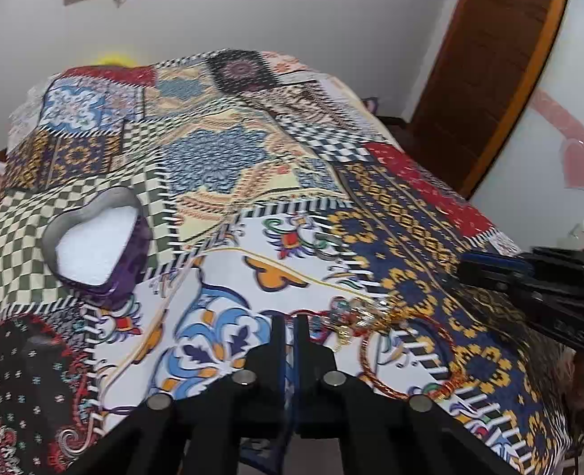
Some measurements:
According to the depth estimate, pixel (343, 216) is 226 millimeters from the camera.
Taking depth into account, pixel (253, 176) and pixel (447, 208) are 220 millimeters apart.
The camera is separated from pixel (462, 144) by 1525 millimeters.
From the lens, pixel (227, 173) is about 273 millimeters away.
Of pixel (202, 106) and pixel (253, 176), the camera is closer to pixel (253, 176).
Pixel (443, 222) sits 260 millimeters from the camera.
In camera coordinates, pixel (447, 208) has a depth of 284 millimeters.
